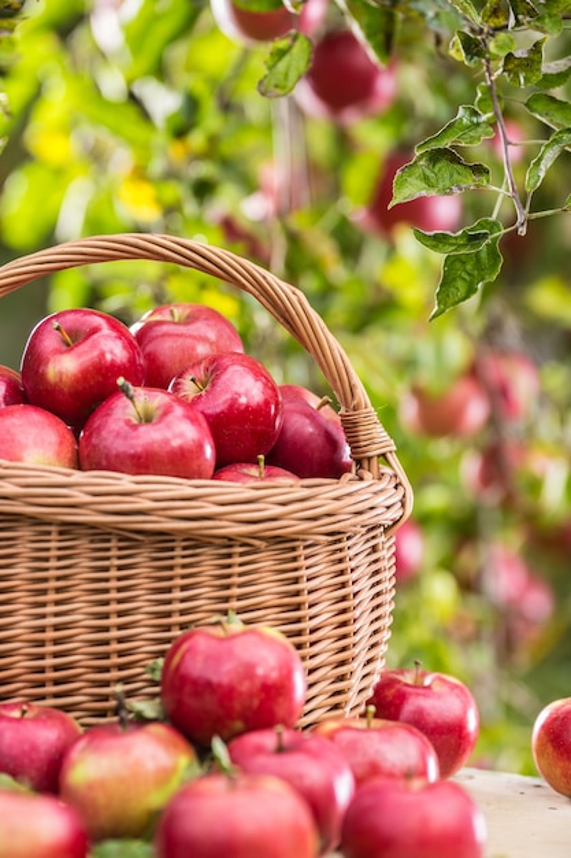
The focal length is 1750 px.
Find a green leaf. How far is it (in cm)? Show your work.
Pixel: (468, 270)
Opposite edges: (432, 318), (501, 225)
Size in the image = sqrt((501 - 432)^2 + (318 - 225)^2) = 116 px
True size: about 6.1 cm
Distance from the camera = focal length * true size / size in the image = 1750 * 6.1 / 116 = 92.0 cm
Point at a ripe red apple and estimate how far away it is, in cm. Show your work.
Pixel: (232, 680)
Opposite edges: (160, 687), (304, 675)
Size in the image = sqrt((304 - 160)^2 + (687 - 675)^2) = 144 px
True size: about 6.6 cm
Distance from the camera = focal length * true size / size in the image = 1750 * 6.6 / 144 = 80.2 cm
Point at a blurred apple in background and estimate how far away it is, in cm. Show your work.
Pixel: (345, 81)
Opposite edges: (306, 73), (397, 89)
Size in the image = sqrt((397 - 306)^2 + (89 - 73)^2) = 92 px
True size: about 8.1 cm
Distance from the camera = focal length * true size / size in the image = 1750 * 8.1 / 92 = 154.1 cm
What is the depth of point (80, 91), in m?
1.562
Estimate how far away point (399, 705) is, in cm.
94.3
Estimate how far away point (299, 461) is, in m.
0.991
